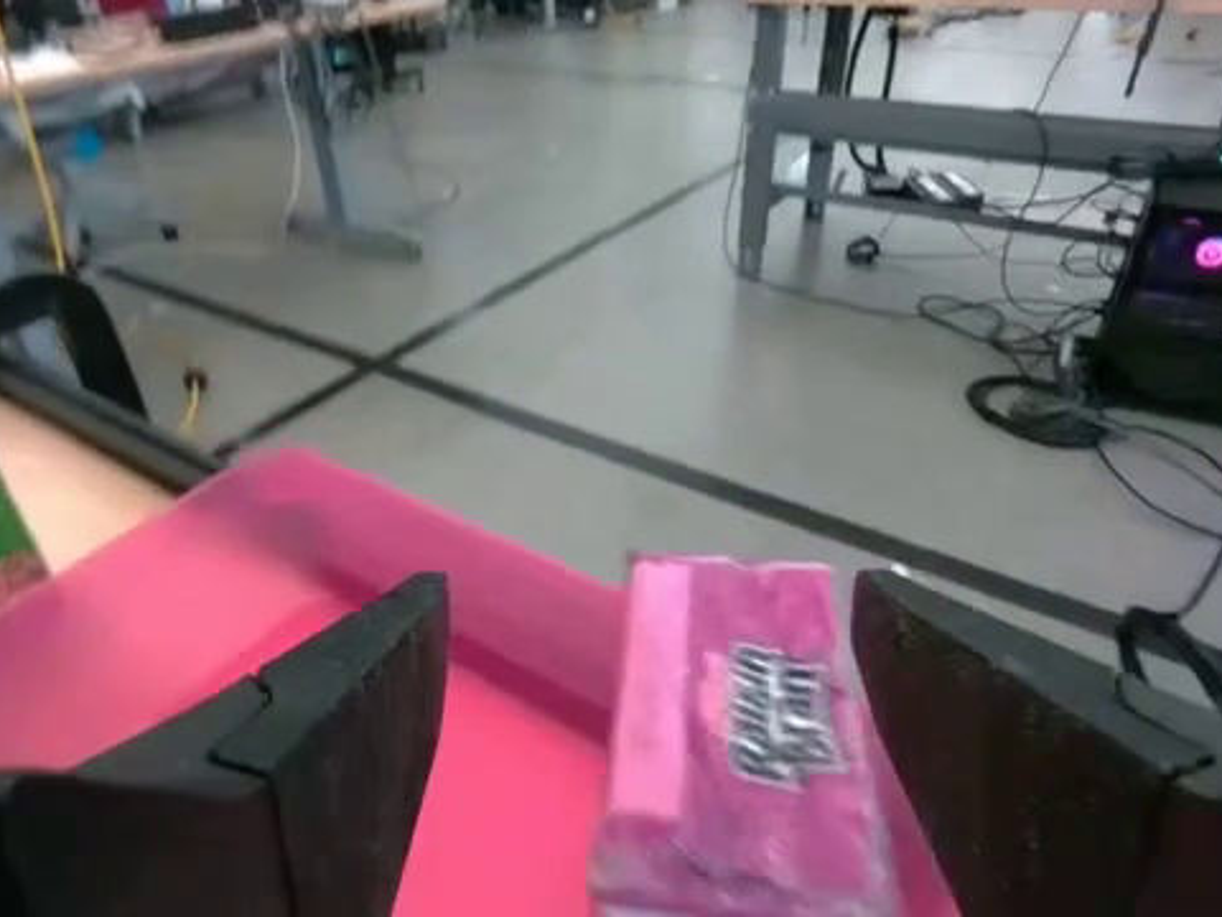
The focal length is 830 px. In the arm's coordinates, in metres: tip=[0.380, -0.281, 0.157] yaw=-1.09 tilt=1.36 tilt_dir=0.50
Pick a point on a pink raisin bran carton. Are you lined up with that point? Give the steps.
Pink raisin bran carton: at (739, 727)
Where the gripper would land, going straight down: (650, 744)
Offset right in the picture ≈ 0.015 m
Offset up in the picture ≈ 0.005 m
Picture right, in the arm's axes = (cos(yaw), sin(yaw)) = (cos(-1.09), sin(-1.09)) = (0.462, -0.887)
Picture up, in the arm's axes = (-sin(yaw), cos(yaw)) = (0.887, 0.462)
Move = offset right · picture right + offset up · picture up = 0.015 · (0.462, -0.887) + 0.005 · (0.887, 0.462) = (0.011, -0.011) m
New position = tip + move = (0.380, -0.281) + (0.011, -0.011) = (0.391, -0.292) m
Distance to move = √(0.011² + (-0.011)²) = 0.016 m
Lined up (within 0.02 m)? 0.016 < 0.02, so yes
